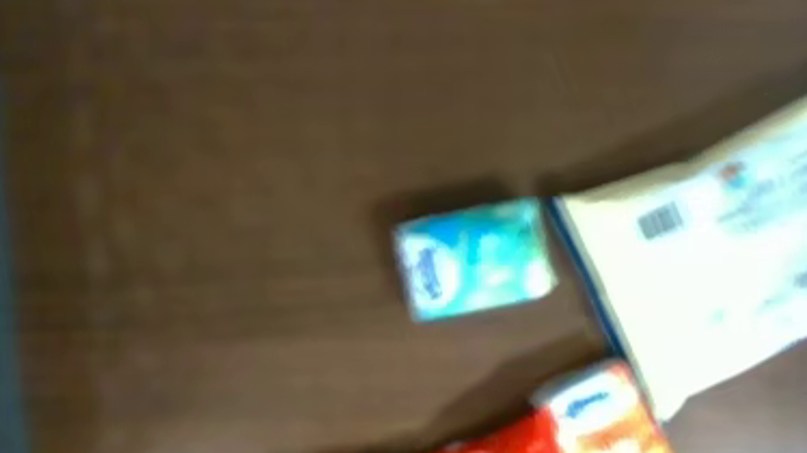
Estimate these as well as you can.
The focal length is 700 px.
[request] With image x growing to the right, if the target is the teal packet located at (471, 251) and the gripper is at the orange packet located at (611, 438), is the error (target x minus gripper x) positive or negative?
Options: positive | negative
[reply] negative
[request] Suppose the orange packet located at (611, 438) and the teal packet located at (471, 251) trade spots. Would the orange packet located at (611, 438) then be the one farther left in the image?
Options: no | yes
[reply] yes
